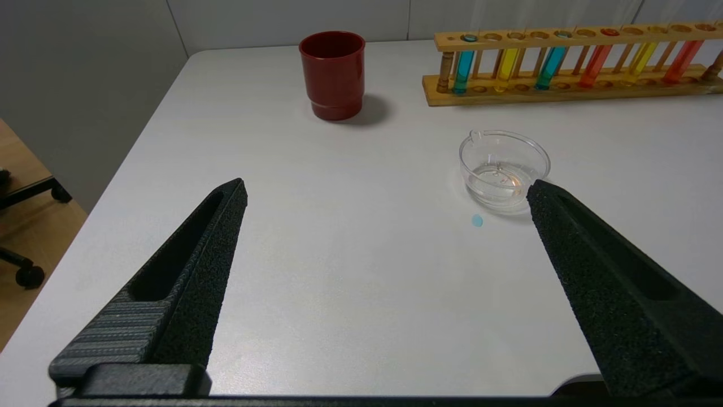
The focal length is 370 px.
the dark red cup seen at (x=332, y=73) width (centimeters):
7.5
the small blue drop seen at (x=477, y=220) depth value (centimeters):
36.2
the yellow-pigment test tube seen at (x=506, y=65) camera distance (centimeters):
49.0
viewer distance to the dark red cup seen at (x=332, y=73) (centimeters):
43.2
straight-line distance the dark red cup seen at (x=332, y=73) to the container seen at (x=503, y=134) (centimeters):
20.9
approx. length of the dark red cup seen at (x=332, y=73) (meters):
0.117
